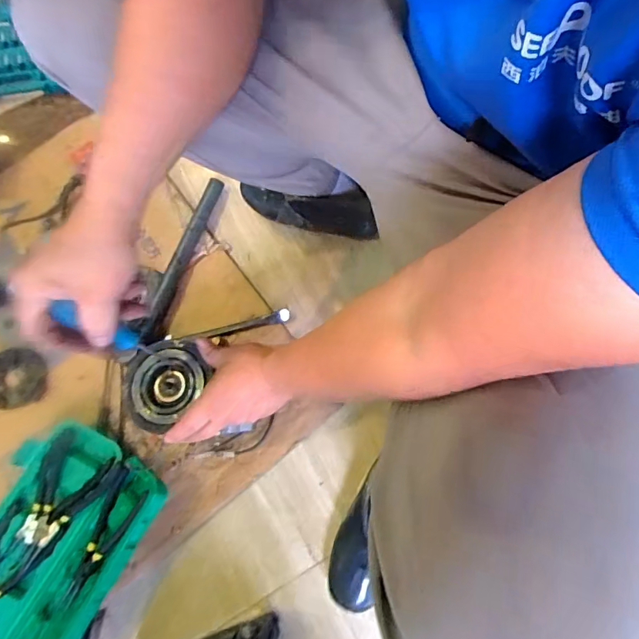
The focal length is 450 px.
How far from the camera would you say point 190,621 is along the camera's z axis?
2.214 ft

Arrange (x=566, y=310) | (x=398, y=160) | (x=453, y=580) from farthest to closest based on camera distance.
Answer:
(x=398, y=160) > (x=453, y=580) > (x=566, y=310)

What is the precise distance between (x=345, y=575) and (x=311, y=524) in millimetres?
83

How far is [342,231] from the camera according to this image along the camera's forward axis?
745 mm

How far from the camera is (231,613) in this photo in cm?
68.3

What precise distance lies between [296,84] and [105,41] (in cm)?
18.2

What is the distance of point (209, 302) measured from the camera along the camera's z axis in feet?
2.483

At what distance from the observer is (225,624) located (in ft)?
2.226

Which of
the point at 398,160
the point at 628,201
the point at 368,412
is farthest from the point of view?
the point at 368,412

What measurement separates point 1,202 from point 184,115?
673 millimetres

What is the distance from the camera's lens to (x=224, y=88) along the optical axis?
1.256ft

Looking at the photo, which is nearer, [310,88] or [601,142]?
[601,142]

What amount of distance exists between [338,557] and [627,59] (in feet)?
2.141

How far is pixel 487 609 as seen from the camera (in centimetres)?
19.0

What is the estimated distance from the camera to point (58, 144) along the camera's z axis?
915 mm

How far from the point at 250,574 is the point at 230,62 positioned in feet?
2.143

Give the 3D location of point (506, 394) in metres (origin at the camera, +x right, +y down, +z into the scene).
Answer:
(0.105, 0.040, 0.243)

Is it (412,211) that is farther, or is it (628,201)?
(412,211)

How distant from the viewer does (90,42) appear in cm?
41.7

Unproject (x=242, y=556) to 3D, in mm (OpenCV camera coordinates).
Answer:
(-101, 328, 694)

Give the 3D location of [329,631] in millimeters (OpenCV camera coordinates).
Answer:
(21, 417, 660)

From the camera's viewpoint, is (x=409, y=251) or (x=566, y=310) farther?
(x=409, y=251)

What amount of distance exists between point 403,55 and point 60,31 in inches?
12.25
